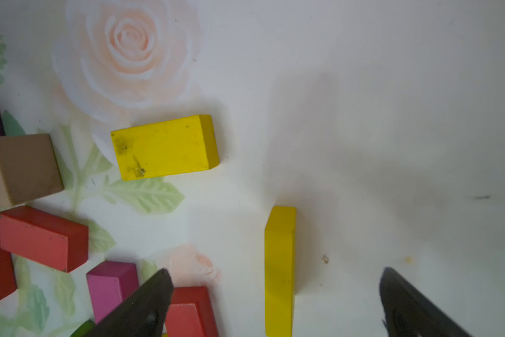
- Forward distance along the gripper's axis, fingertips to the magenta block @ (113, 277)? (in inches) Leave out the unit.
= 1.4
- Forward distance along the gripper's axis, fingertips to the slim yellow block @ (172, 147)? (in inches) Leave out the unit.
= 2.0
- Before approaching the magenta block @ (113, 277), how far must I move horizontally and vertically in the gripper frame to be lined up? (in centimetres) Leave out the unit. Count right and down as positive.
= (-11.6, 5.2)
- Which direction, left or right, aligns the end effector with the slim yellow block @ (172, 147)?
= left
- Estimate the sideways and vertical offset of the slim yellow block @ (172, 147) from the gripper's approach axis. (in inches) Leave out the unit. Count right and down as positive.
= (-2.4, -1.4)
